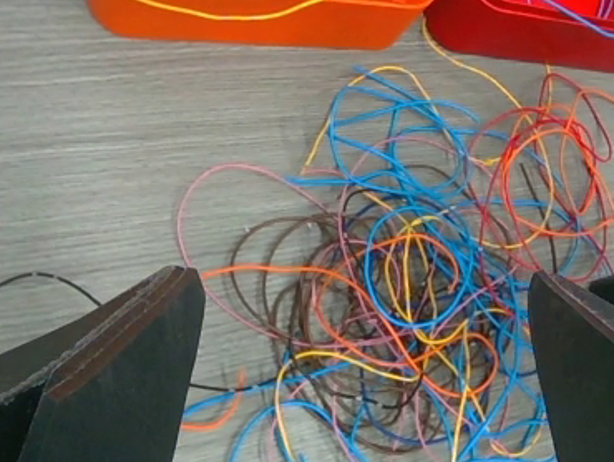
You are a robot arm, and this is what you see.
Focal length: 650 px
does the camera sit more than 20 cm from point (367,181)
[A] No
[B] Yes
[B] Yes
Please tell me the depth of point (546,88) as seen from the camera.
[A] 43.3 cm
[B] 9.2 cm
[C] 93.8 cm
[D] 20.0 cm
[A] 43.3 cm
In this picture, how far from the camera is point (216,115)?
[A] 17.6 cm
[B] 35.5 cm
[B] 35.5 cm
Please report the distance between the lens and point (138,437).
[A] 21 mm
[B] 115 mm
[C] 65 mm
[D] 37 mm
[B] 115 mm
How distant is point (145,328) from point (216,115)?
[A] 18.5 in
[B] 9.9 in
[B] 9.9 in
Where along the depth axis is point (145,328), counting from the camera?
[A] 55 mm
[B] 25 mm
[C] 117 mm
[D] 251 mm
[C] 117 mm
